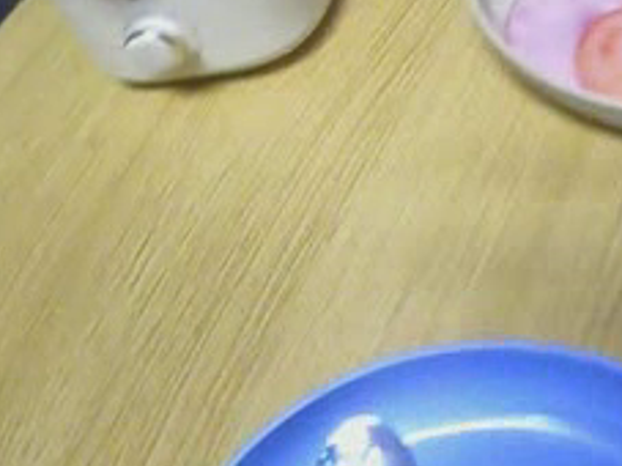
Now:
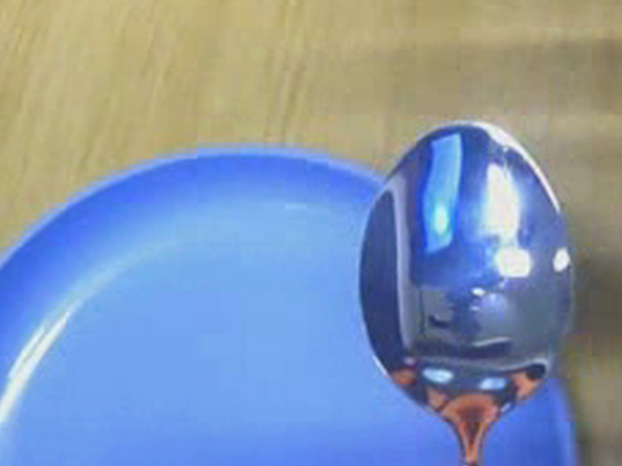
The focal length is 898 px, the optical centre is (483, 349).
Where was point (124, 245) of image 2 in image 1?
[435, 406]
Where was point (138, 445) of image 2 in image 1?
out of view
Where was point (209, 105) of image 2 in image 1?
[535, 287]
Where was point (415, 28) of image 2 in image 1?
out of view
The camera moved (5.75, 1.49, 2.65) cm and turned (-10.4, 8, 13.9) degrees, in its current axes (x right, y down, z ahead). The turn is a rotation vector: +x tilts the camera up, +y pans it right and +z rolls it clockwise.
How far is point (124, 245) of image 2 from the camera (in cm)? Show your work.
In image 1: (435, 406)
Lens distortion: too large to triangulate
Depth by eye ≈ 27.5 cm
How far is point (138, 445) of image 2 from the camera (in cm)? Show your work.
In image 1: out of view, so can't triangulate
Depth by eye ≈ 26.9 cm
